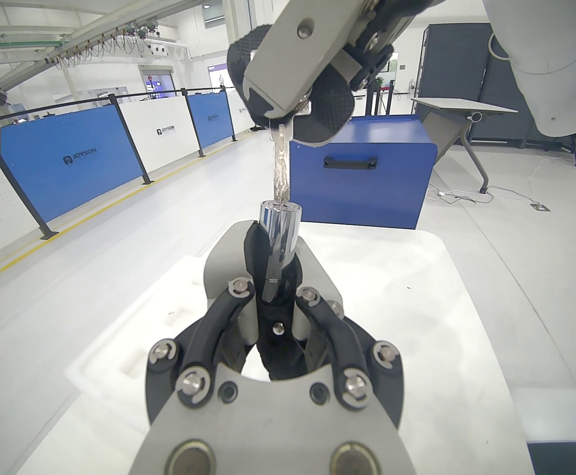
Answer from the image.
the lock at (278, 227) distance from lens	0.1 m
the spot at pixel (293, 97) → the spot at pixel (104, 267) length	2.1 m
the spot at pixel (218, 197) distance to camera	2.5 m
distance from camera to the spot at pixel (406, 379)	0.3 m
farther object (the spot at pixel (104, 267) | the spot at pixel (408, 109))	the spot at pixel (408, 109)
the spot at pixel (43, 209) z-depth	2.3 m
